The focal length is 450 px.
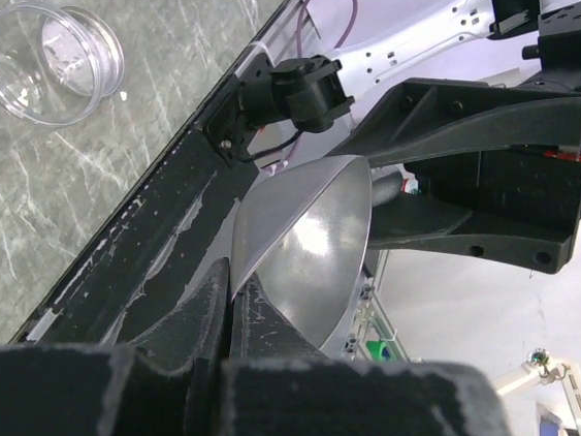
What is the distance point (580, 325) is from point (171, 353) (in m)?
1.75

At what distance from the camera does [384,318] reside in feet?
3.10

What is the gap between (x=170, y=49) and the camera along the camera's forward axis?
0.52m

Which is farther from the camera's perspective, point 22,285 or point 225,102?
point 225,102

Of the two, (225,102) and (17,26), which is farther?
(225,102)

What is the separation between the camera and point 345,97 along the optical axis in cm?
55.0

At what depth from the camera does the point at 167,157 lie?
50.4 centimetres

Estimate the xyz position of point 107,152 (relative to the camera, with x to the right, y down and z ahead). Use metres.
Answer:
(-0.185, -0.066, 0.437)

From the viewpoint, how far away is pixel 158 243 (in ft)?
1.57

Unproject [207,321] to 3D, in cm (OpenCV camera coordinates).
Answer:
(-1.7, 2.1, 9.0)

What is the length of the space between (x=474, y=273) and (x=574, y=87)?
1.29 m

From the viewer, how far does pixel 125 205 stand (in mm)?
456

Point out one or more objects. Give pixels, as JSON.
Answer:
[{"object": "clear plastic cup", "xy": [49, 62]}, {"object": "scoop", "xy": [316, 249]}]

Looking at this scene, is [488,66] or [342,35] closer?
[488,66]

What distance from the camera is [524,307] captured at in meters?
1.53

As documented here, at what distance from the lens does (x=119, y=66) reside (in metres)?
0.45

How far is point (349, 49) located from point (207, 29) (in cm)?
18.9

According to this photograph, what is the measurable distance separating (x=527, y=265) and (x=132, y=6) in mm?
458
